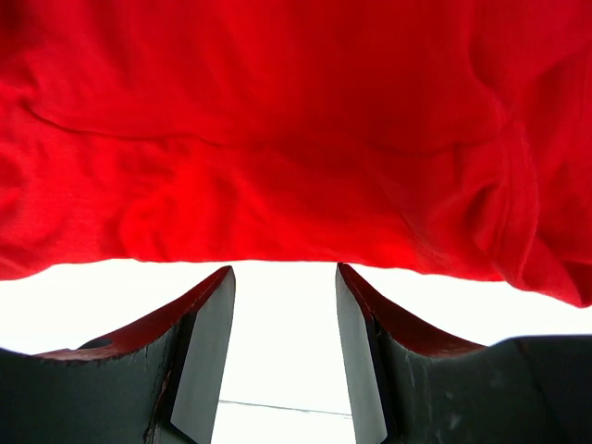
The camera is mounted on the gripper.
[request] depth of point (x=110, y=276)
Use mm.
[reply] 281 millimetres
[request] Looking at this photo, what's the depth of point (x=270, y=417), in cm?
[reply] 47.2 centimetres
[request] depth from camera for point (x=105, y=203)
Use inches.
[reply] 7.1 inches
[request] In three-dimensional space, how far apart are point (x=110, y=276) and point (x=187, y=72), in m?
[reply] 0.207 metres
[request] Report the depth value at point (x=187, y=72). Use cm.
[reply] 13.0 centimetres
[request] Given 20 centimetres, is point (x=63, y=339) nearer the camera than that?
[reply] no
